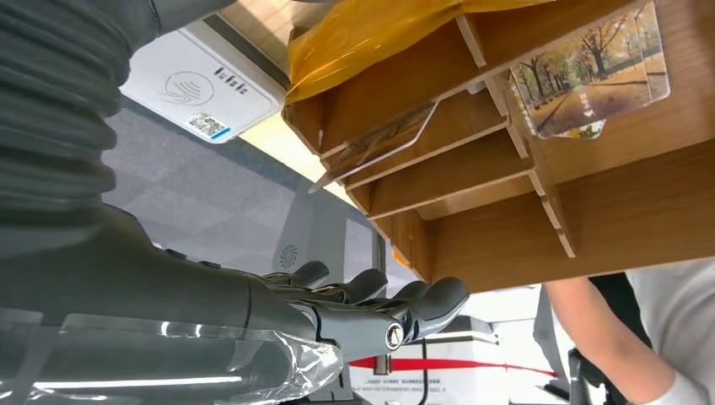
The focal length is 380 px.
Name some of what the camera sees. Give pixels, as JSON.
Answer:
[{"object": "white card reader", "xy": [203, 94]}]

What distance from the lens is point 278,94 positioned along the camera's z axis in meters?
0.25
